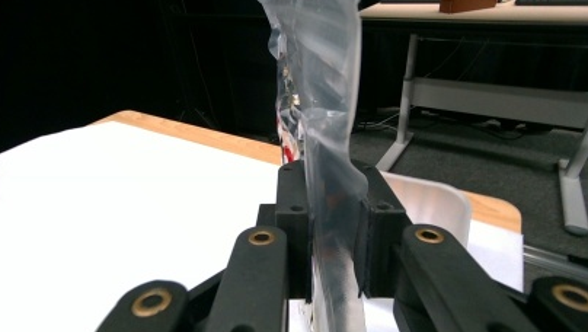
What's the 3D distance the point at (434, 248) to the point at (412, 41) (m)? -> 1.57 m.
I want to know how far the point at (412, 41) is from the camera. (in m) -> 1.43 m.
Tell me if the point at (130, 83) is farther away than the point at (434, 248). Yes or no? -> Yes.
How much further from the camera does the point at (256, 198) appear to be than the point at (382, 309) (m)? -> 0.14 m.
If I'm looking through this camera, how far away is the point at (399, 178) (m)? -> 0.25 m.
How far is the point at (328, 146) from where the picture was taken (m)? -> 0.08 m.
